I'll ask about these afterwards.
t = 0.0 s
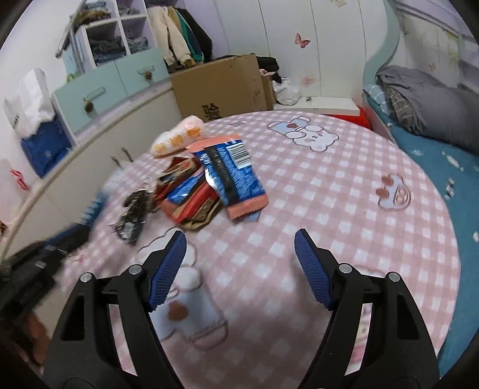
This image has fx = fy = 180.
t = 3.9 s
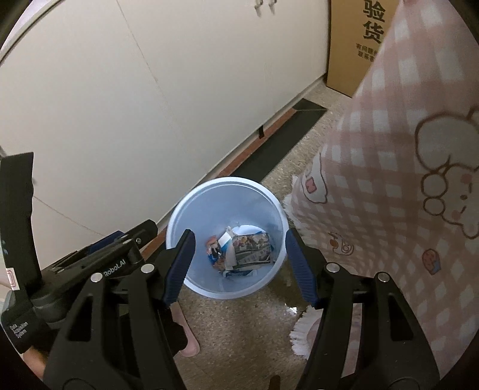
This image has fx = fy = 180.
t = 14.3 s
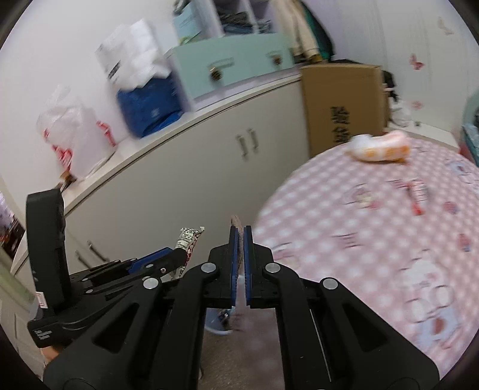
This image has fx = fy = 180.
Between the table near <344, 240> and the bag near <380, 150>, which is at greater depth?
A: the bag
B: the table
A
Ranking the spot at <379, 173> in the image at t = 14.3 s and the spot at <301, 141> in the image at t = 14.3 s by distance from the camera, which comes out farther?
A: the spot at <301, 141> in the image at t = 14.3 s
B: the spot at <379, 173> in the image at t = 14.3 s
A
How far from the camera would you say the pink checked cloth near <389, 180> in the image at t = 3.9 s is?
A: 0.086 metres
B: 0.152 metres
A
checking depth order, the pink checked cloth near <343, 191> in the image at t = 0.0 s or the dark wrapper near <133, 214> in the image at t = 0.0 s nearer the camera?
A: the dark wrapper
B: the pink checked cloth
B
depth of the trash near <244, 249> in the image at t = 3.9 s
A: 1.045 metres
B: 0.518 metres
B
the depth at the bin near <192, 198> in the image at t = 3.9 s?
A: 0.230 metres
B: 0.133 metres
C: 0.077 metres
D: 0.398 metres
D
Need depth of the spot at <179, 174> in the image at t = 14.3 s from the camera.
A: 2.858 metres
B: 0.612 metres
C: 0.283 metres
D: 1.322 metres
B
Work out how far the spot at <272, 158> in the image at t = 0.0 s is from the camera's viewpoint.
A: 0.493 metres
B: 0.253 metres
B
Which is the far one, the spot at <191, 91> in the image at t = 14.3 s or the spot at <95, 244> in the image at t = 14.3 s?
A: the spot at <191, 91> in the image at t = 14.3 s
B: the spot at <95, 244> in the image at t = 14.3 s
A
